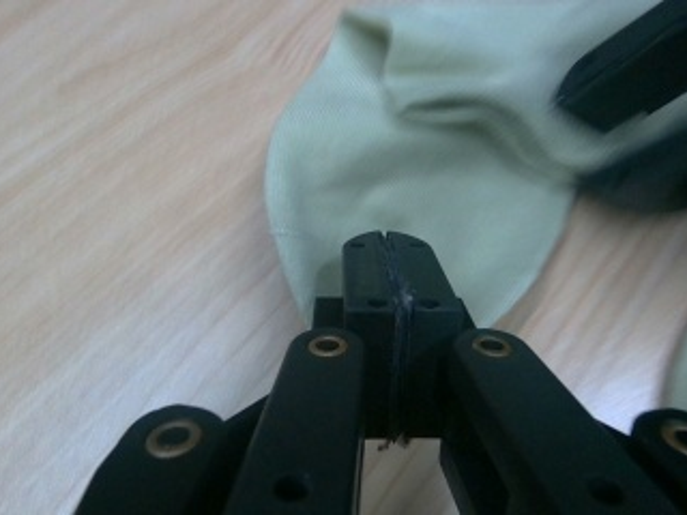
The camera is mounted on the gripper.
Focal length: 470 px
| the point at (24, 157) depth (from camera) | 0.140 metres |
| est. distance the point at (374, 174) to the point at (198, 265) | 0.051 metres |
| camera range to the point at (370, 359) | 0.077 metres |
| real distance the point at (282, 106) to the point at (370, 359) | 0.094 metres |
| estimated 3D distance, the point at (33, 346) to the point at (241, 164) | 0.071 metres |
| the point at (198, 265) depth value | 0.121 metres |
